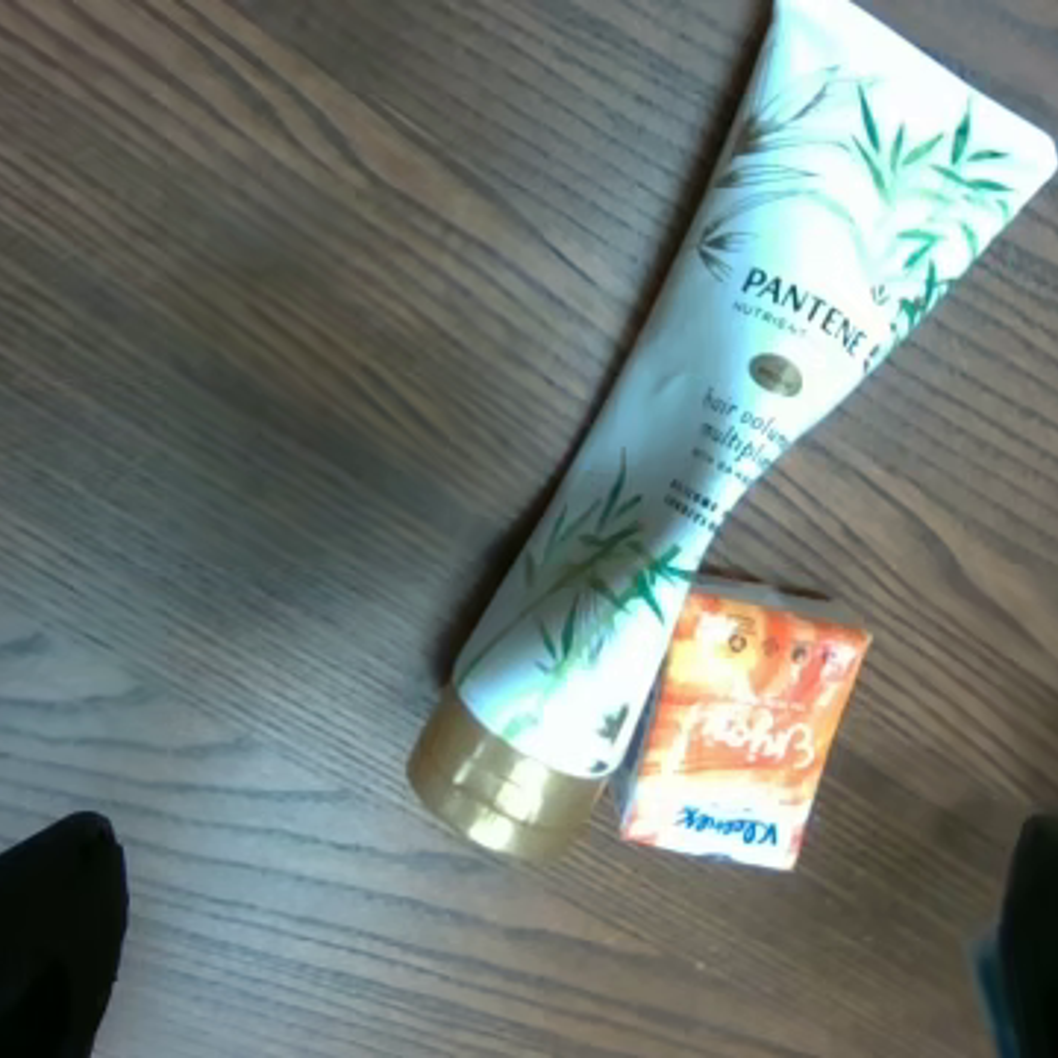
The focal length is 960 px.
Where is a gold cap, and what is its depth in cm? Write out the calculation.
Location: (521, 806)
Edge pixels: (421, 741), (578, 834)
Apparent size = sqrt((578 - 421)^2 + (834 - 741)^2) = 182 px
Actual size: about 4.5 cm
Depth = focal length * actual size / apparent size = 960 * 4.5 / 182 = 23.7 cm
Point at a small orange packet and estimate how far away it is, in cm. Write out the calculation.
Location: (768, 648)
Edge pixels: (697, 854), (785, 595)
Apparent size = sqrt((785 - 697)^2 + (854 - 595)^2) = 274 px
Actual size: about 7.7 cm
Depth = focal length * actual size / apparent size = 960 * 7.7 / 274 = 27.0 cm
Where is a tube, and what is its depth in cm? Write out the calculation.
Location: (880, 166)
Edge pixels: (428, 802), (930, 63)
Apparent size = sqrt((930 - 428)^2 + (802 - 63)^2) = 893 px
Actual size: about 21.0 cm
Depth = focal length * actual size / apparent size = 960 * 21.0 / 893 = 22.6 cm
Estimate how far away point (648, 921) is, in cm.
30.5
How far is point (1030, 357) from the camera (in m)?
0.259
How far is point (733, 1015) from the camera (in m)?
0.320
